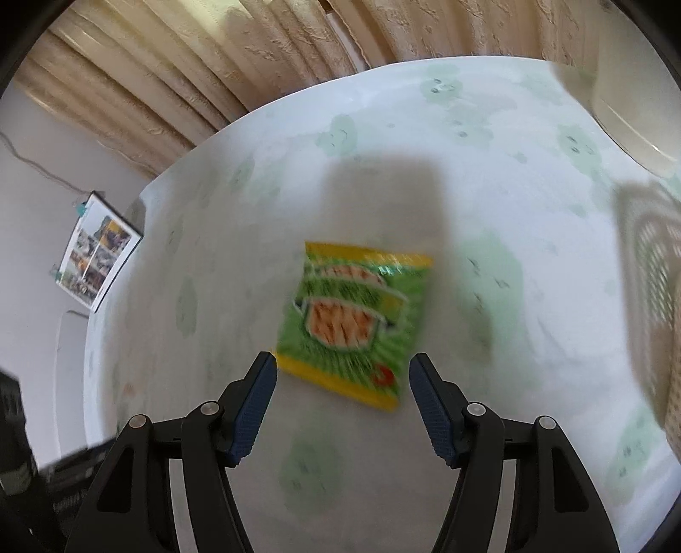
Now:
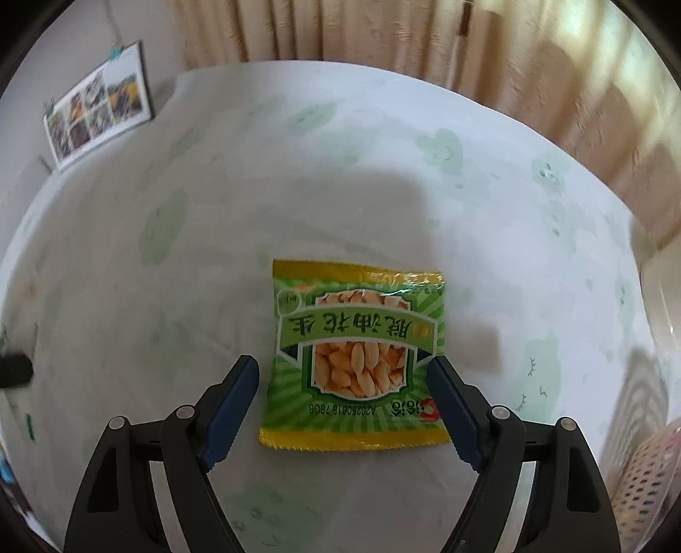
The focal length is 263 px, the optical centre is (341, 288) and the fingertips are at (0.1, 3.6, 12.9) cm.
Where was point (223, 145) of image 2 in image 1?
[197, 230]
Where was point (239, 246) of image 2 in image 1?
[233, 293]
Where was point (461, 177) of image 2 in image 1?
[358, 148]
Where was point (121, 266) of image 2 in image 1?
[172, 347]
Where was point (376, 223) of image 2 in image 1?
[305, 227]
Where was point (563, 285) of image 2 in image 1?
[487, 177]
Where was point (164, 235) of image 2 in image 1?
[189, 312]
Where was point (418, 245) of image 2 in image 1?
[339, 224]
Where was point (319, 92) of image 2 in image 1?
[237, 151]
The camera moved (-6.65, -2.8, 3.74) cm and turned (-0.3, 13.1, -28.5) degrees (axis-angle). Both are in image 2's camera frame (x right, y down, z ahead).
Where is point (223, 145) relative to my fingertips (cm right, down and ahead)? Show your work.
In image 1: (197, 230)
Lens distortion: significant, but it mostly cancels in the depth
Corrected for the turn = (197, 230) rotated by (0.3, -13.1, 28.5) degrees = (165, 132)
Shift in x = 165 − 223 = -58 px
Pixels from centre = 165 − 341 = -176 px
Depth = (focal length × move right − pixels from centre × move ahead) / shift = (263 × (-6.65) − (-176) × 3.74) / (-58) = (-1748.95 − (-658.24)) / (-58) = -1090.71 / (-58) = 18.8 cm
Right of the camera ≈ -10.3 cm
Down from the camera ≈ -12.5 cm
Offset = (right, down, depth) − fingertips = (-10.3, -12.5, 18.8) − (0.1, 3.6, 12.9) = (-10.4, -16.1, 5.9) cm
Between the fingers? no
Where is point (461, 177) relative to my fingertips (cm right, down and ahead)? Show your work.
In image 1: (358, 148)
Lens distortion: too large to triangulate
Depth ≈ 17.5 cm
Right of the camera ≈ 9.3 cm
Down from the camera ≈ -8.6 cm
Offset = (right, down, depth) − fingertips = (9.3, -8.6, 17.5) − (0.1, 3.6, 12.9) = (9.2, -12.2, 4.6) cm
Between the fingers? no
